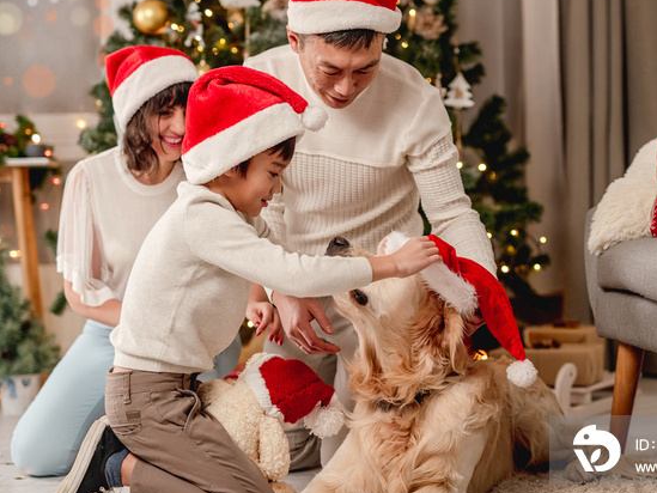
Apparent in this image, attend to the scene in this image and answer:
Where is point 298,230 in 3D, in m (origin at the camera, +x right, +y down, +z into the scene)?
(-0.08, -0.04, 2.00)

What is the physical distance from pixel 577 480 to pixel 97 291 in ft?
4.29

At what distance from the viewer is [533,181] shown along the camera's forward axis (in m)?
3.56

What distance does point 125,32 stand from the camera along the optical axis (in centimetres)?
344

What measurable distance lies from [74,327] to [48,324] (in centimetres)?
13

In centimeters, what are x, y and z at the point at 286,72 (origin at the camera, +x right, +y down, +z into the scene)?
(-11, -46, 199)

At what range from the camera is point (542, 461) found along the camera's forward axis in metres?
1.89

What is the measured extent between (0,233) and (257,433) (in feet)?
7.99

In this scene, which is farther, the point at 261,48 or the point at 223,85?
the point at 261,48

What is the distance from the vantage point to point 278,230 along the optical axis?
6.59 ft

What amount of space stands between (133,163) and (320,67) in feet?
2.09

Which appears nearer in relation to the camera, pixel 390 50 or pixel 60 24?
pixel 390 50

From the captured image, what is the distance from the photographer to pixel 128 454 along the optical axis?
1.55 m

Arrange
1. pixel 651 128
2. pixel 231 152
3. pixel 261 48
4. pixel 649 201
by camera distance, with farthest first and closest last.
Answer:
pixel 651 128
pixel 261 48
pixel 649 201
pixel 231 152

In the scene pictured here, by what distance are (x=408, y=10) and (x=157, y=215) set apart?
1.40 m

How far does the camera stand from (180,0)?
3.03 m

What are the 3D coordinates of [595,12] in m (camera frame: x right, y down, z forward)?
(1.20, -1.05, 3.33)

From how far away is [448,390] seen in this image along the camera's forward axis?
153cm

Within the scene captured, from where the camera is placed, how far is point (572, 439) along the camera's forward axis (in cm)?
193

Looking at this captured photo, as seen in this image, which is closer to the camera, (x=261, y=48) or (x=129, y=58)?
(x=129, y=58)

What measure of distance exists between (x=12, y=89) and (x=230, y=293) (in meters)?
2.52

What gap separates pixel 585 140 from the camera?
11.0 ft

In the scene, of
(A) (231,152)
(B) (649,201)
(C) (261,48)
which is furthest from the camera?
(C) (261,48)
